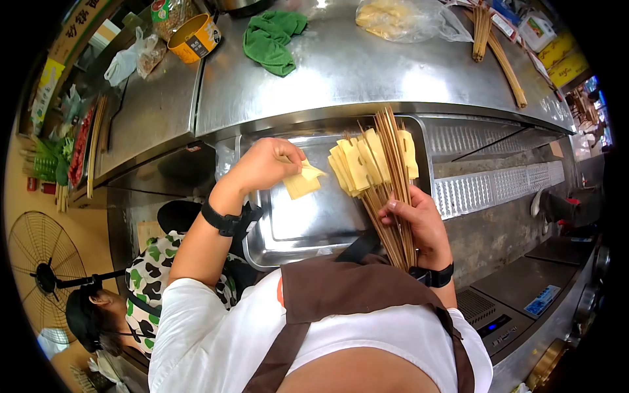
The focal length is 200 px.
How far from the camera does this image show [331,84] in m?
0.31

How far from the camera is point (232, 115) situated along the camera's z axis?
32.0 cm

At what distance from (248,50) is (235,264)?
63.7 centimetres

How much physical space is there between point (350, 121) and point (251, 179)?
1.042 feet

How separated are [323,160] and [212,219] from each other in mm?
246

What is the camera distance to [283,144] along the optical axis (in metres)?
0.30

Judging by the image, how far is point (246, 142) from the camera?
378 millimetres

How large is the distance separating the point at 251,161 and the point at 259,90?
151 mm

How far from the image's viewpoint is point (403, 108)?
1.182 feet

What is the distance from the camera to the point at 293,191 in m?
0.40

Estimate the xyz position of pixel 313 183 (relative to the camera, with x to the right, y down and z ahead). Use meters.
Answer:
(0.007, -0.030, 0.396)

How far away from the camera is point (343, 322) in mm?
169

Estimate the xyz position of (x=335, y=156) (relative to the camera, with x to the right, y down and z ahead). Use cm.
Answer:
(4.6, -7.9, 36.5)

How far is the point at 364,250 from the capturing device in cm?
31.7

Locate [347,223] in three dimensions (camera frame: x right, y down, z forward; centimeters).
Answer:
(7.8, 5.2, 41.8)

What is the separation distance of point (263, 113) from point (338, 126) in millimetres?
210

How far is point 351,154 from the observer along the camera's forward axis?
0.34 meters

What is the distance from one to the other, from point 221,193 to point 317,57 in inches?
11.73
